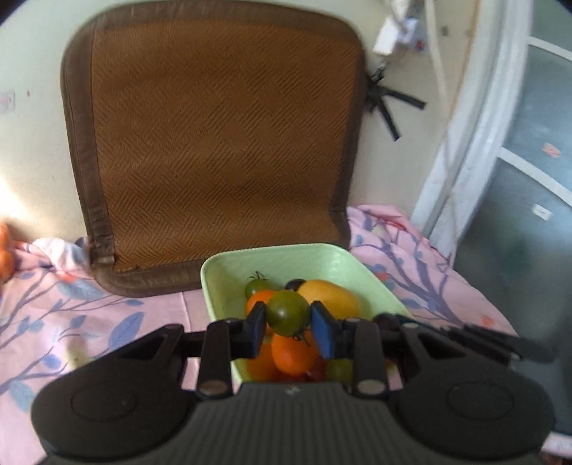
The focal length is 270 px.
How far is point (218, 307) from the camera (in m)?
0.227
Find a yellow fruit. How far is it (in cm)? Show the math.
Pixel: (340, 302)
Endpoints: (304, 282), (360, 315)
Apparent span = √((360 − 304)² + (315 − 282)²) = 65 px
True span ≈ 5.7 cm
Depth = focal length × true span ÷ apparent span = 270 × 5.7 ÷ 65 = 23.7 cm
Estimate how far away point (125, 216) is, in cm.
28.5
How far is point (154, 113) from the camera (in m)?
0.234
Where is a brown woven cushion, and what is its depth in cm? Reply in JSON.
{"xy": [213, 120], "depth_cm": 26.8}
